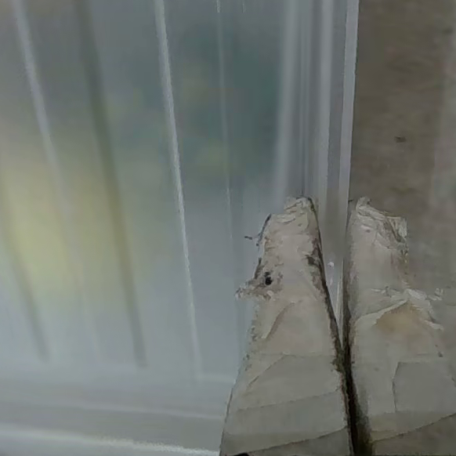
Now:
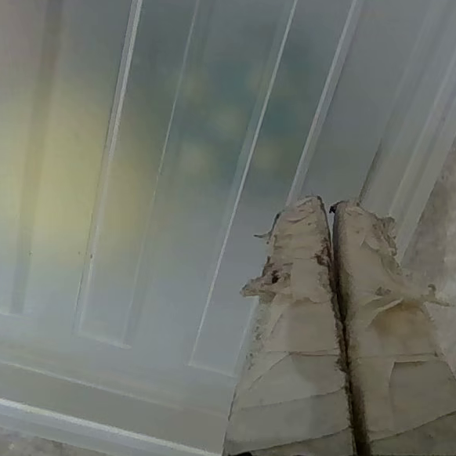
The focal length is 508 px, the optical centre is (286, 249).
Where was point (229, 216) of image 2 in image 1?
[242, 214]
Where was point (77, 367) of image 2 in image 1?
[162, 390]
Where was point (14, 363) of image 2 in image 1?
[112, 396]
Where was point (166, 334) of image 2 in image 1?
[226, 343]
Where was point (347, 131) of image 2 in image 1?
[320, 97]
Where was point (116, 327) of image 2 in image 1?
[181, 346]
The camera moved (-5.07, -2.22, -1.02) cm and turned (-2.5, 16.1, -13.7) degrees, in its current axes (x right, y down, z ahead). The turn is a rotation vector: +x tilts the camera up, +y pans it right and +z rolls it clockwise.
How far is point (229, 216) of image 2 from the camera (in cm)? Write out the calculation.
Match in image 1: (242, 214)
Lens distortion: small
Without the rotation = (242, 214) rotated by (2.5, -16.1, 13.7) degrees = (105, 161)
Disparity in x = 105 - 229 = -124 px
Pixels from centre = 105 - 286 = -181 px
Depth = (focal length × move right - pixels from centre × move ahead) / disparity = (508 × (-5.07) - (-181) × (-1.02)) / (-124) = (-2575.56 - 184.62) / (-124) = -2760.18 / (-124) = 22.3 cm
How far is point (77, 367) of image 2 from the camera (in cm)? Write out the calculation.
Match in image 1: (162, 390)
Lens distortion: small
Without the rotation = (162, 390) rotated by (2.5, -16.1, 13.7) degrees = (-34, 327)
Disparity in x = -34 - 77 = -111 px
Pixels from centre = -34 - 286 = -320 px
Depth = (focal length × move right - pixels from centre × move ahead) / disparity = (508 × (-5.07) - (-320) × (-1.02)) / (-111) = (-2575.56 - 326.4) / (-111) = -2901.96 / (-111) = 26.1 cm
